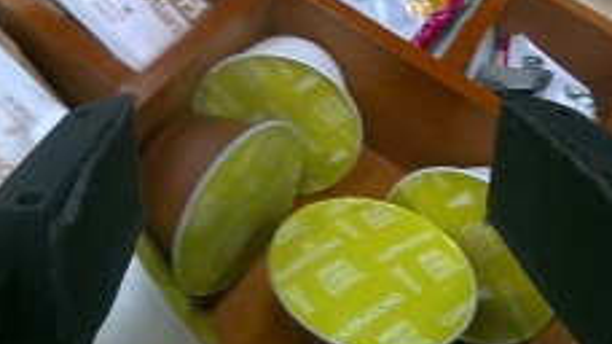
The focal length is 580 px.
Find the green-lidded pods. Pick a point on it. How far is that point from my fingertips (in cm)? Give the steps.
Where the fingertips would meet: at (310, 135), depth: about 11.4 cm
Green-lidded pods: at (371, 272), depth: about 15.0 cm
Ahead = object depth - fingertip depth = 15.0 - 11.4 = 3.6 cm
Right of the fingertips: about 1.9 cm
Down from the fingertips: about 3.8 cm
Distance = sqrt(ahead^2 + right^2 + down^2) = sqrt(3.6^2 + 1.9^2 + 3.8^2) = 5.6 cm
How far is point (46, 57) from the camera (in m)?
0.167
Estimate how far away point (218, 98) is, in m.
0.179
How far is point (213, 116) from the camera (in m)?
0.168
